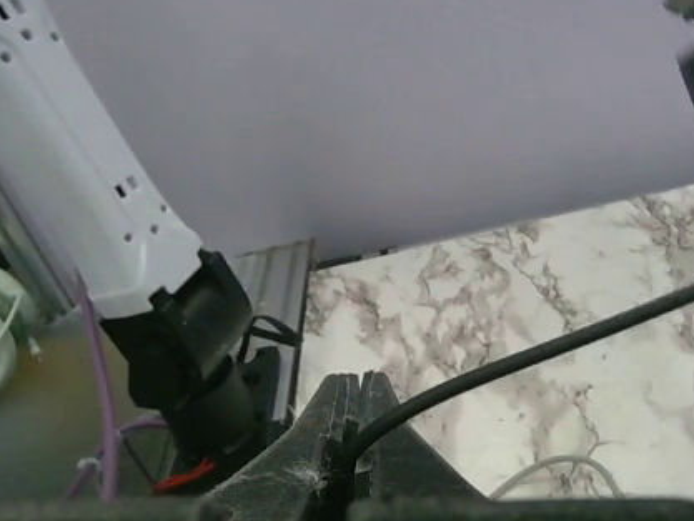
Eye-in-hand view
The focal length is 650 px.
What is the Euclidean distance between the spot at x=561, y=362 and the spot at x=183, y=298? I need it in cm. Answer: 27.3 centimeters.
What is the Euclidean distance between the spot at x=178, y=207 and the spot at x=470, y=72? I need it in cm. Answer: 34.1 centimeters.
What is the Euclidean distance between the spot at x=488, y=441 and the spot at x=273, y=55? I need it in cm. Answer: 41.8 centimeters.
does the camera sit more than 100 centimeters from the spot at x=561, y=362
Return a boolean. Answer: False
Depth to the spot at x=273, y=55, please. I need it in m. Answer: 0.644 meters.
